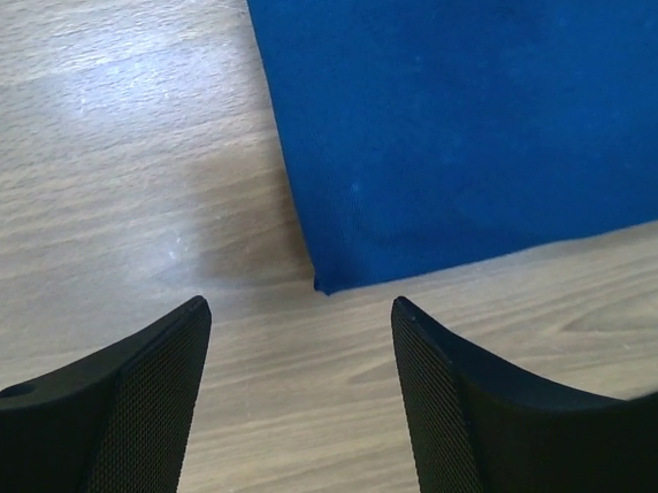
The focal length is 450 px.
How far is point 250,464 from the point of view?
215 mm

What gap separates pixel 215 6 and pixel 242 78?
0.023 meters

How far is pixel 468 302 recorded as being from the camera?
7.60 inches

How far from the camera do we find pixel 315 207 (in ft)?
0.545

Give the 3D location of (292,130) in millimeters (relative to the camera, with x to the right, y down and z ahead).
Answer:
(-13, -40, 156)

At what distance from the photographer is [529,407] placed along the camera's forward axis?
58mm

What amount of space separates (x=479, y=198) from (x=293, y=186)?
7.0 centimetres

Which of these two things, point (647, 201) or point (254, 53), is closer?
point (254, 53)

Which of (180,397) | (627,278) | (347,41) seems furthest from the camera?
(627,278)

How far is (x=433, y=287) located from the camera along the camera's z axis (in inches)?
7.43

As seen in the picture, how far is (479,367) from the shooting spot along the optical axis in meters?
0.087

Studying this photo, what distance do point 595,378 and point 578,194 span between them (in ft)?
0.315

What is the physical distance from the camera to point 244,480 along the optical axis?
0.717ft

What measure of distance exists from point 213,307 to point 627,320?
0.183 metres

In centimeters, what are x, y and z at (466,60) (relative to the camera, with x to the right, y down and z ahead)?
(4.7, -6.3, 15.3)

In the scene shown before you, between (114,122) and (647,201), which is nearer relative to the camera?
(114,122)

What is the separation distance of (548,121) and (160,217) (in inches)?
5.77

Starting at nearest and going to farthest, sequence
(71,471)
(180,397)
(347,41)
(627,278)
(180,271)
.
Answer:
(71,471) → (180,397) → (347,41) → (180,271) → (627,278)

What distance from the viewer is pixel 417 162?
0.164 metres

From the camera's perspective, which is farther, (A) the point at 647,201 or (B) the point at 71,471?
(A) the point at 647,201

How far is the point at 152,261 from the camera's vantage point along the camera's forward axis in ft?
0.567

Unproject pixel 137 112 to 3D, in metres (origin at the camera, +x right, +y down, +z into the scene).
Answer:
(-0.066, -0.046, 0.153)

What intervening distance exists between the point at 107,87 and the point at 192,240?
0.198 feet
